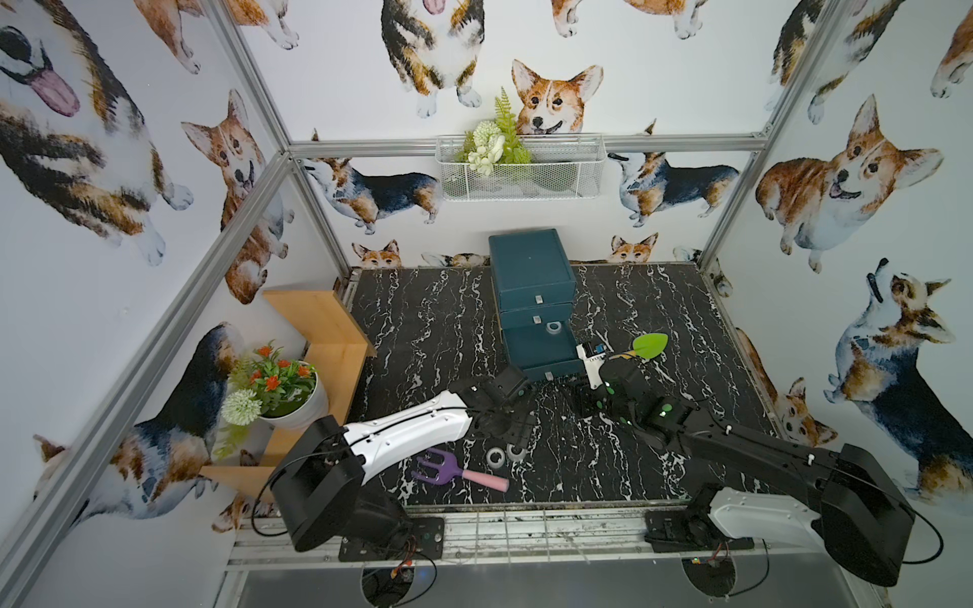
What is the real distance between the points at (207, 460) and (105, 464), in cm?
22.7
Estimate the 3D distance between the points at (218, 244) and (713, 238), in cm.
127.5
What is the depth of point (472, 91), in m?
0.867
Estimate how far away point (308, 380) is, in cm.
77.6
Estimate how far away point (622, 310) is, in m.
1.134
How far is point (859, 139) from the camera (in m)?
0.733
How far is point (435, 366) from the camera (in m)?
1.010
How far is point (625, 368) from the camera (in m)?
0.643
